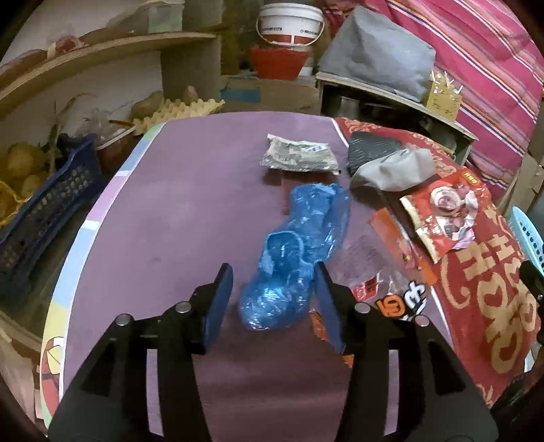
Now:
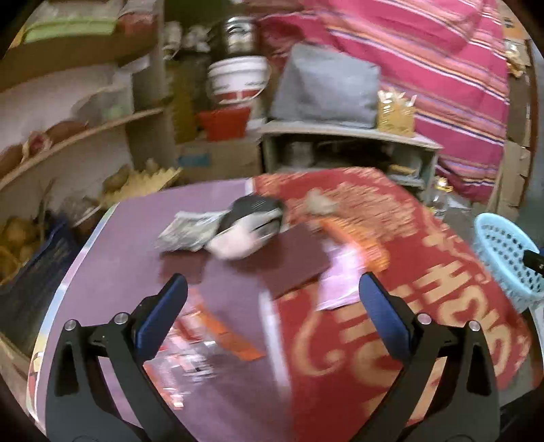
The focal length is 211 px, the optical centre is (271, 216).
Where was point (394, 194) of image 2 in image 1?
[455, 168]
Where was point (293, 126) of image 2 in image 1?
[349, 81]
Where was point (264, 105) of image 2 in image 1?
[313, 55]
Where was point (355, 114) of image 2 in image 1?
[407, 85]
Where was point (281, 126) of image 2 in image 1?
[336, 78]
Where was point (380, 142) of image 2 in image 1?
[423, 117]
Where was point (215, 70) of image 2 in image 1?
[270, 10]
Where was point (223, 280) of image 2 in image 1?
[361, 214]
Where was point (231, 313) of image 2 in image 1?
[385, 250]
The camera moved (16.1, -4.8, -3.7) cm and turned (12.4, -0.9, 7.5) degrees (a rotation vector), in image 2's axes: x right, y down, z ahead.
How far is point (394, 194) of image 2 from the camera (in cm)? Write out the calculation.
Match in image 1: (455, 168)
Lens distortion: too large to triangulate
Depth ≈ 39.1 cm
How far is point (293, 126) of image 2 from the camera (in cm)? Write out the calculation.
Match in image 1: (349, 81)
Lens distortion: too large to triangulate
Depth ≈ 79.5 cm
